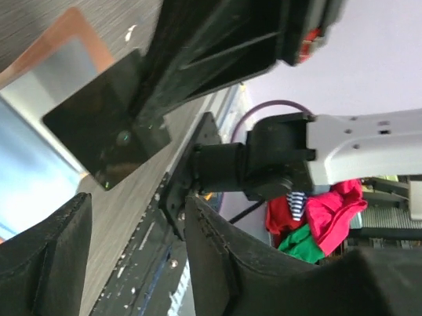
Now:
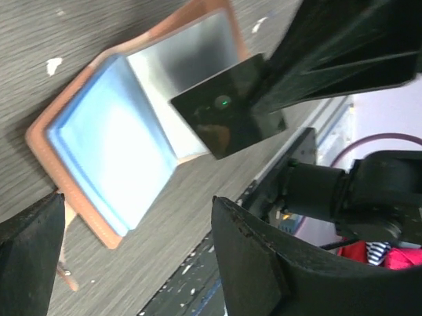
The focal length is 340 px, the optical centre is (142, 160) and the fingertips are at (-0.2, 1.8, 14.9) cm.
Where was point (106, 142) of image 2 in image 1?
out of view
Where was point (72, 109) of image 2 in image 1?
out of view
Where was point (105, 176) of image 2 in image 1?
[5, 208]
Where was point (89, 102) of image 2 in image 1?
out of view
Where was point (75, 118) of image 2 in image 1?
out of view
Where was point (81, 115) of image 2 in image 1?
out of view
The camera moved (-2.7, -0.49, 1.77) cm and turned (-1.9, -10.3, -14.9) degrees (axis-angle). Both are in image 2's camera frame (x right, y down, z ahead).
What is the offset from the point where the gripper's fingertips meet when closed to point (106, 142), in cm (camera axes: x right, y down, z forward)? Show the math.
Same point in image 1: out of view, so can't triangulate
Depth by eye ~ 19.6 cm
Right of the camera = (x - centre x) * depth / focal length = (106 - 142) * 19.6 / 340 = -2.1 cm
Down from the camera = (y - centre y) * depth / focal length = (142 - 160) * 19.6 / 340 = -1.0 cm
From the fingertips = (right, down, depth) - fingertips = (-2.1, -1.0, 19.6) - (-0.2, 1.8, 14.9) = (-1.9, -2.8, 4.7) cm
Between the fingers? no
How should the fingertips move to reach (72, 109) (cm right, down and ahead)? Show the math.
Same point in image 1: out of view, so can't triangulate
Depth by eye ~ 17.4 cm
Right of the camera = (x - centre x) * depth / focal length = (72 - 142) * 17.4 / 340 = -3.6 cm
Down from the camera = (y - centre y) * depth / focal length = (109 - 160) * 17.4 / 340 = -2.6 cm
From the fingertips = (right, down, depth) - fingertips = (-3.6, -2.6, 17.4) - (-0.2, 1.8, 14.9) = (-3.4, -4.4, 2.5) cm
Between the fingers? no
